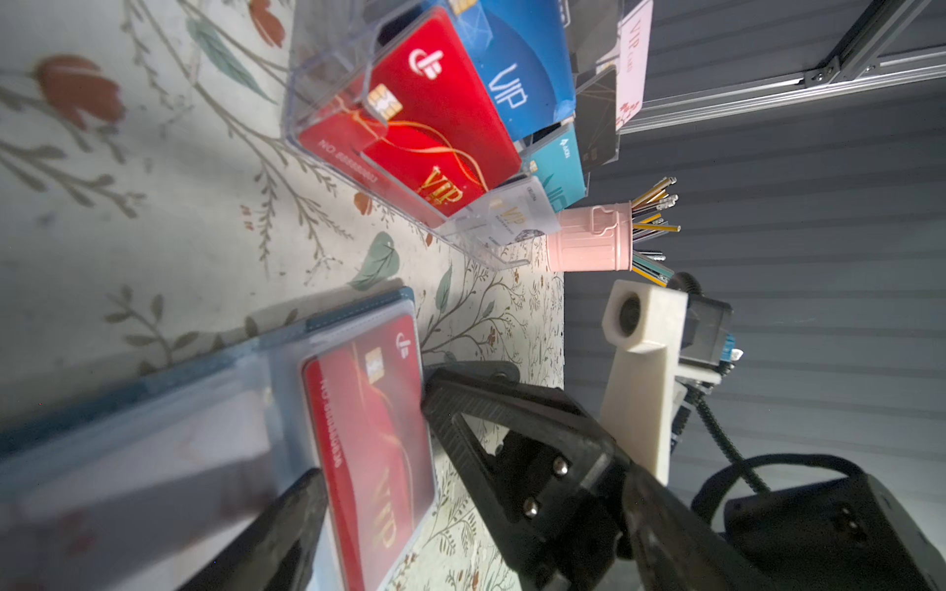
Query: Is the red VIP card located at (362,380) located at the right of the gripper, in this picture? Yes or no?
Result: No.
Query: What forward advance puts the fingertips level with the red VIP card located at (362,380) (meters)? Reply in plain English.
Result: The approach-axis offset between the TCP and the red VIP card located at (362,380) is 0.031 meters.
